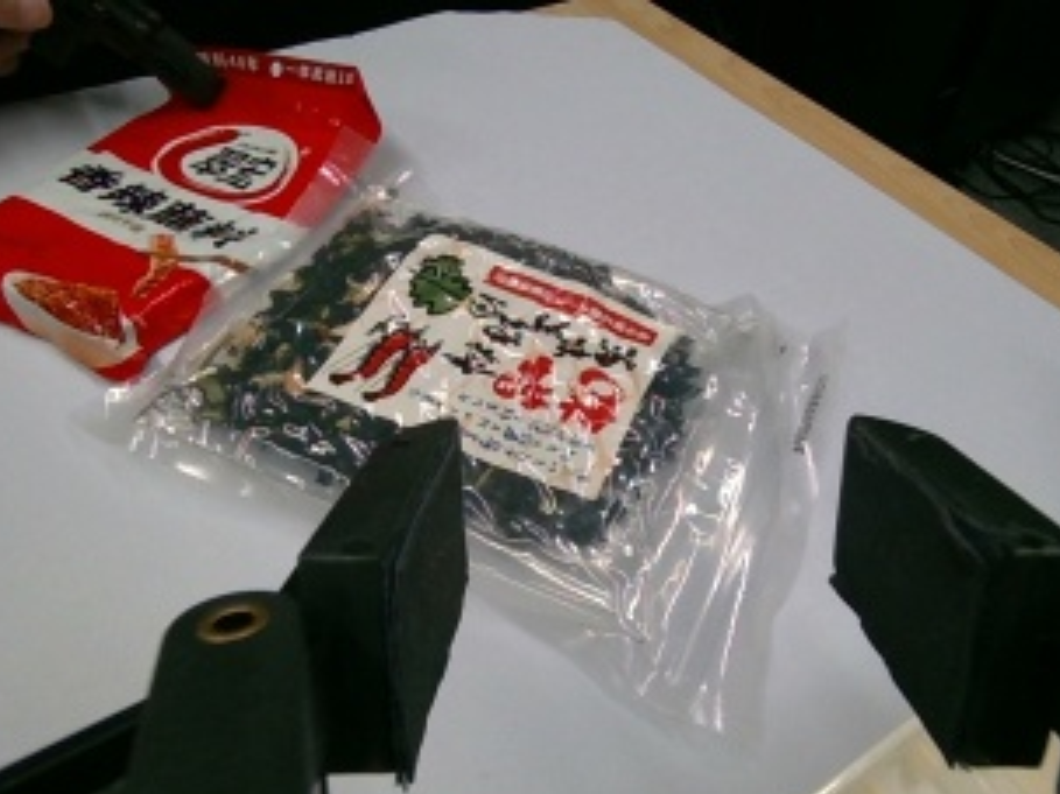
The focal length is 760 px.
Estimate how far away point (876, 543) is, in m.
0.09
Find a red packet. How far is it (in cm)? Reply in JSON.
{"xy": [89, 260], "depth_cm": 34.6}
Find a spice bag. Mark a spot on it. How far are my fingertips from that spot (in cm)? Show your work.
Where the fingertips would meet: at (647, 464), depth ≈ 11.2 cm
Spice bag: at (610, 386), depth ≈ 30.2 cm
Forward = object depth - fingertip depth = 30.2 - 11.2 = 19.0 cm
Right of the fingertips ≈ 0.0 cm
Down from the fingertips ≈ -2.0 cm
Distance = √(forward² + right² + down²) = √(19.0² + 0.0² + (-2.0)²) = 19.1 cm
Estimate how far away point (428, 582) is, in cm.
7.9
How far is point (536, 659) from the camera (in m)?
0.25
